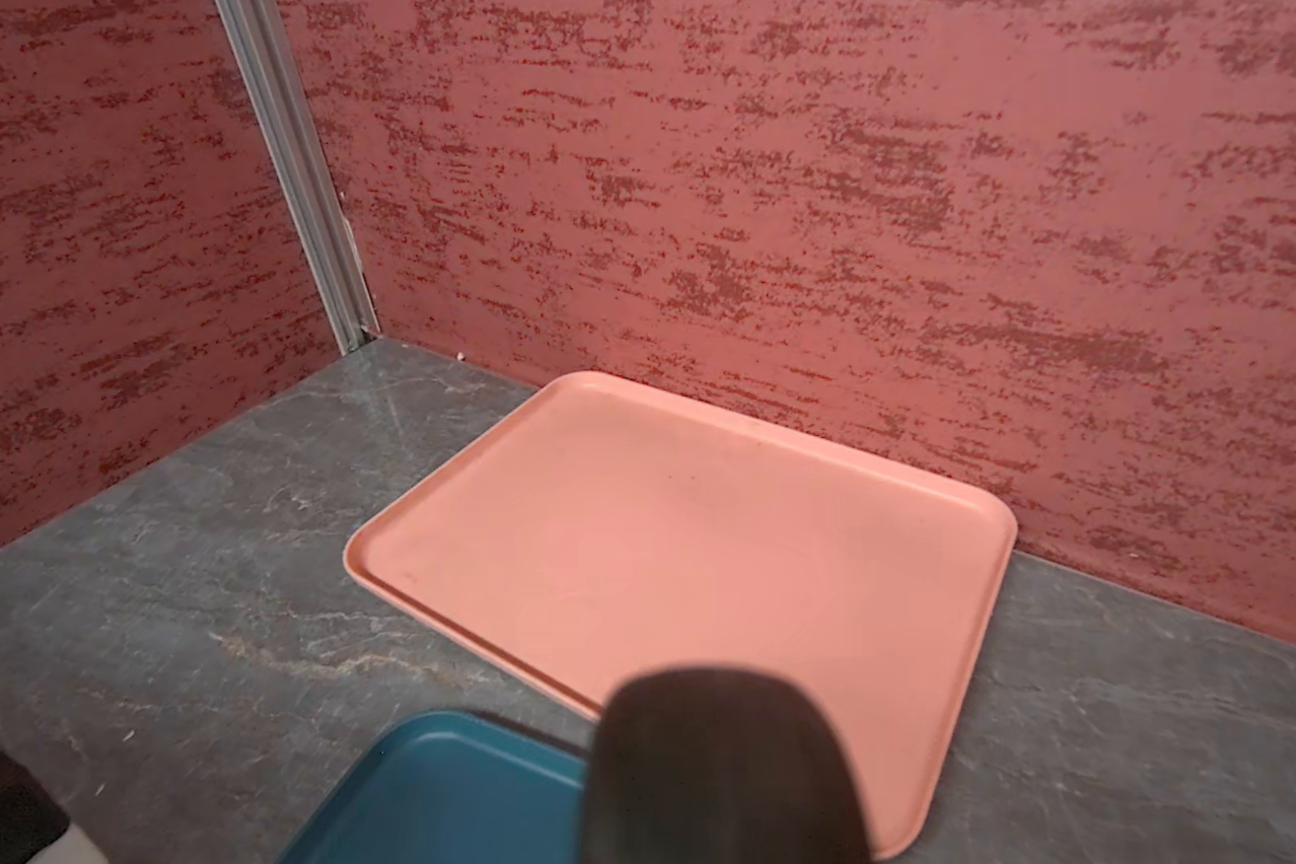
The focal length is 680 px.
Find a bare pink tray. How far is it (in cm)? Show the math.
Location: (645, 532)
Edge pixels: (465, 449), (964, 690)
Span in pixels = sqrt((964 - 465)**2 + (690 - 449)**2) = 554 px
Physical span ~ 38.2 cm
Depth = focal length * physical span / span in pixels = 680 * 38.2 / 554 = 46.9 cm
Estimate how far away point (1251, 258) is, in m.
0.320
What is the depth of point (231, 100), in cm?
59.4
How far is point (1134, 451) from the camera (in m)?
0.395
